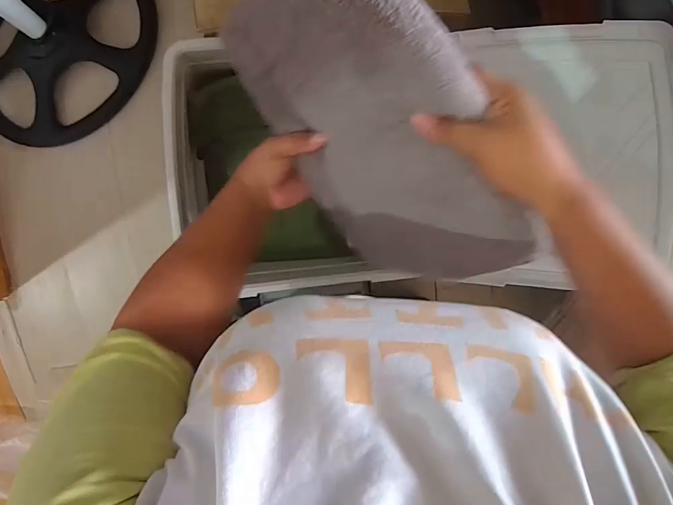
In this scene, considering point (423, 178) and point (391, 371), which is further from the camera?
point (423, 178)

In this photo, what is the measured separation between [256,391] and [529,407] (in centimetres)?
13.7

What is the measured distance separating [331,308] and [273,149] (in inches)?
8.69

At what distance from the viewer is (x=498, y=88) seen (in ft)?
0.809

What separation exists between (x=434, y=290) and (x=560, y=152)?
26.25 inches

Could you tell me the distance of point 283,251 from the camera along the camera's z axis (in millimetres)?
700

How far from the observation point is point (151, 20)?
647 millimetres

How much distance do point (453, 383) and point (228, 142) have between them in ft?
1.757

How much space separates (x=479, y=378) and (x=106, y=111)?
30.04 inches

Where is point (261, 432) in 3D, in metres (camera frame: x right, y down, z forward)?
(-0.033, 0.080, 0.170)

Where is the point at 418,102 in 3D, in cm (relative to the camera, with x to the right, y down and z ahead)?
(5.3, -9.6, 25.2)

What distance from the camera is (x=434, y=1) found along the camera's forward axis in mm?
631

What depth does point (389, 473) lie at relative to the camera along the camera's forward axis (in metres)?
0.159

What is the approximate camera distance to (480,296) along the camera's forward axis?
0.818 m

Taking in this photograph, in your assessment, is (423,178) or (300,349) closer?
(300,349)

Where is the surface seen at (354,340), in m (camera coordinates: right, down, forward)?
(0.009, 0.047, 0.219)

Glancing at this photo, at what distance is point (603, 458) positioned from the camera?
157 millimetres

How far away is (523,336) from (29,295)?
2.852 feet

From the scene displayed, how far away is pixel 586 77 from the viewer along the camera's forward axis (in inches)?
18.28

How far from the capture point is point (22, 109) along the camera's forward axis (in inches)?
22.89
